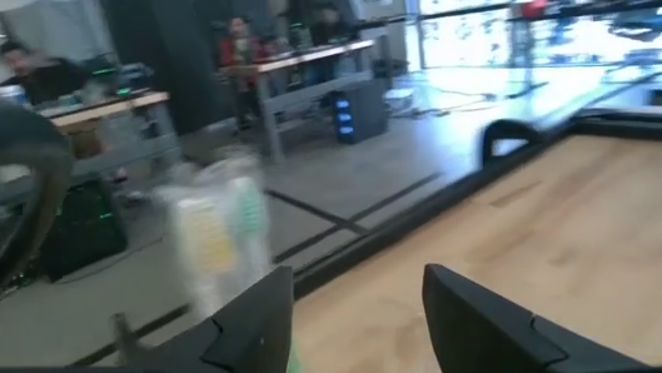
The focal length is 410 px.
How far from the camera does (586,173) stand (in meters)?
0.527

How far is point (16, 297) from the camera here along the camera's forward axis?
7.474 ft

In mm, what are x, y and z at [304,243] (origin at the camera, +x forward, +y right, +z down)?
(2311, -152, 328)

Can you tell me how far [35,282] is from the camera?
2409 millimetres

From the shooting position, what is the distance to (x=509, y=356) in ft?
0.218

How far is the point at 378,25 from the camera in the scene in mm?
4102

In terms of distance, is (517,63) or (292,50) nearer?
(292,50)

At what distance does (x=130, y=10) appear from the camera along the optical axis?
4.370 m

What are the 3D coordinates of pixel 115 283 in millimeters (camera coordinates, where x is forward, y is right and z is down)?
(2247, -1224, 551)

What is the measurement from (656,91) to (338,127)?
2439 millimetres

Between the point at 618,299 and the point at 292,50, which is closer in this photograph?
the point at 618,299

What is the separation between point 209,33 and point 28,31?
1.793 m

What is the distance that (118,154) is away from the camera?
275.7 cm

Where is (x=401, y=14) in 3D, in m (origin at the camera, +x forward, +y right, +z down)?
(4.761, 0.806, -1.983)

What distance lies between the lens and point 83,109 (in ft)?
8.455

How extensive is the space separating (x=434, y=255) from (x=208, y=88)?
4.967 m

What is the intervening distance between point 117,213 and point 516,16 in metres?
4.351

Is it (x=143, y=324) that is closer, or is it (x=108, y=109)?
(x=143, y=324)

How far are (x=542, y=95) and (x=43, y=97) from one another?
13.498ft

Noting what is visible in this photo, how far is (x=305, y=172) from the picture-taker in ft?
11.324

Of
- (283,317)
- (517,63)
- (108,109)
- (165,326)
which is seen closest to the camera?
(283,317)

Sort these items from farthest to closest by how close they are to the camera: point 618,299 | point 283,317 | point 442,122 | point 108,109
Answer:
point 442,122
point 108,109
point 618,299
point 283,317

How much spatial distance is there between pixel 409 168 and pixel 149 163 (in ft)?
6.826
